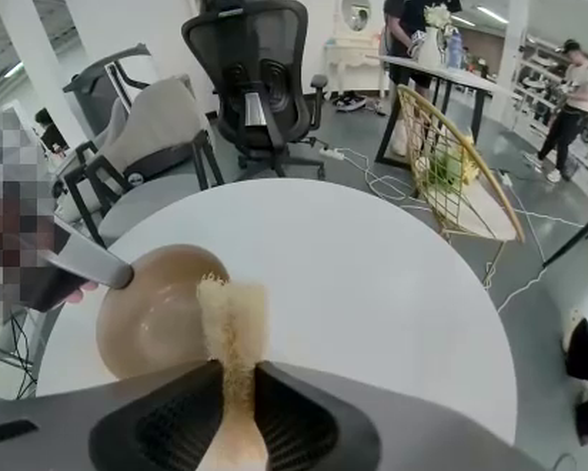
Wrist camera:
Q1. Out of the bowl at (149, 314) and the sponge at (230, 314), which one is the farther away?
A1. bowl

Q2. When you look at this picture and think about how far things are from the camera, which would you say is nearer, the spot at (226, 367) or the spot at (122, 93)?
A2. spot at (226, 367)

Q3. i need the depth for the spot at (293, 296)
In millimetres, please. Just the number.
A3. 200

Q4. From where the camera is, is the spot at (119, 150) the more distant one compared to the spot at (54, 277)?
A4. Yes

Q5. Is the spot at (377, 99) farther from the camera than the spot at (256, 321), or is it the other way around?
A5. spot at (377, 99)

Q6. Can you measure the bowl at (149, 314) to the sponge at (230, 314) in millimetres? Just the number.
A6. 115

